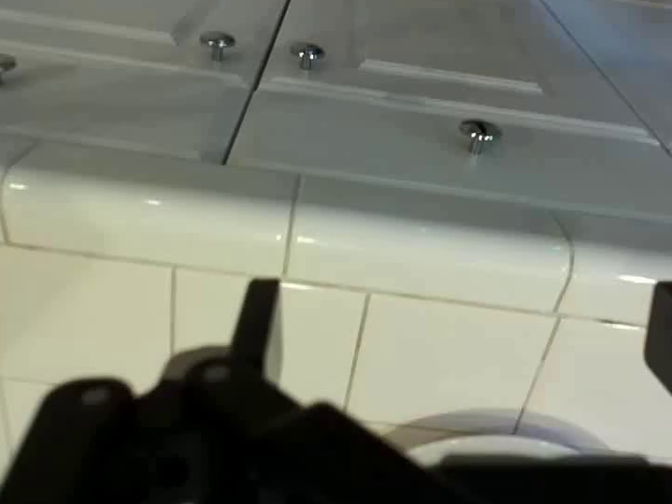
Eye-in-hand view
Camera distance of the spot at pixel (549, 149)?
48.1 cm
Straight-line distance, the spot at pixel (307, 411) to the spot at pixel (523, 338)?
32.6 cm
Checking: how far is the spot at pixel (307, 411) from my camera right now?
9.9 cm
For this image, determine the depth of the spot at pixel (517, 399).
43.1 cm
